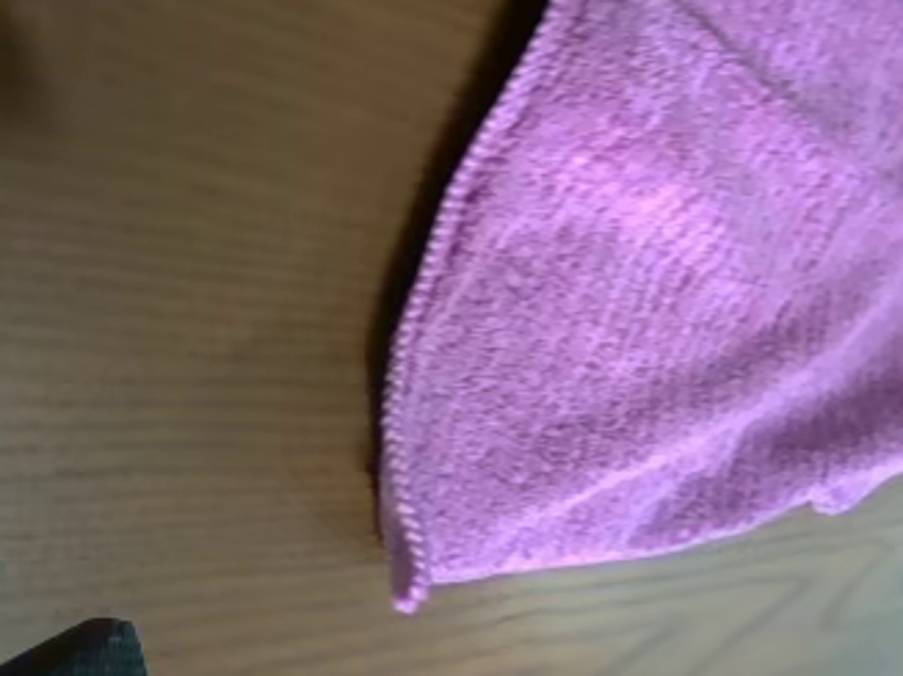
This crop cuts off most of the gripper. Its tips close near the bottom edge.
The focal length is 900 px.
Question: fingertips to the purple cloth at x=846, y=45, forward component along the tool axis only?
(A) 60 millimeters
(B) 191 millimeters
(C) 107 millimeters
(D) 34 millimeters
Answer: B

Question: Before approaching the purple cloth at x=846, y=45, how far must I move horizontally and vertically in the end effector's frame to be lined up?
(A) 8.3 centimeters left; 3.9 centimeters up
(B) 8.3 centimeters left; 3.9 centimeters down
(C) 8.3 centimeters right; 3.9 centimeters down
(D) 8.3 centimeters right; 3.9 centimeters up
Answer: D

